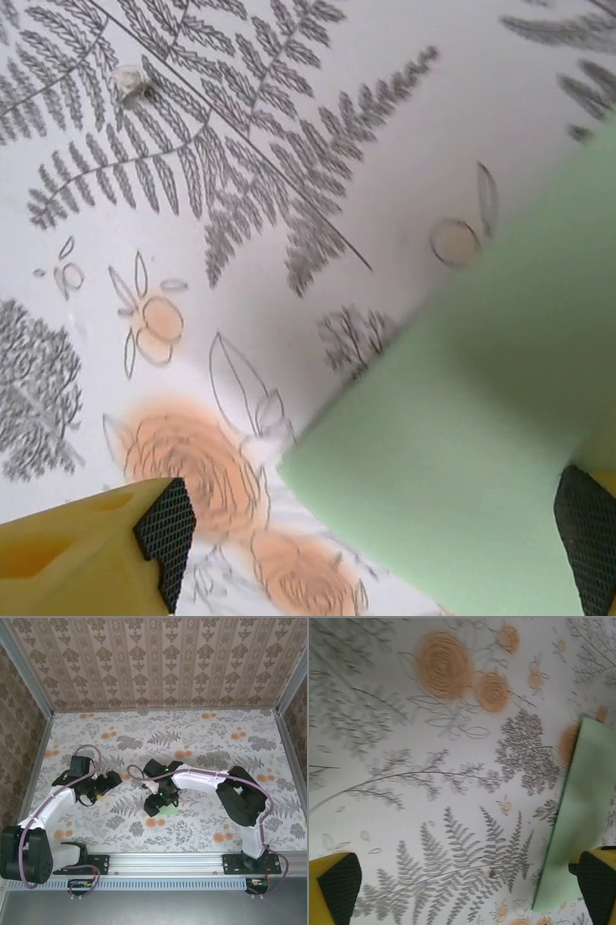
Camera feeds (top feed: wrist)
Which way is the paper seen at <574, 320>, left or right of the gripper jaws? right
Ignoring left-right and up-down, how far ahead of the fingers along the gripper's axis is the paper seen at <574, 320>? 0.7 centimeters
In the camera on the hand, the paper seen at <574, 320> is how much up or down from the gripper center line? 3.3 centimeters up
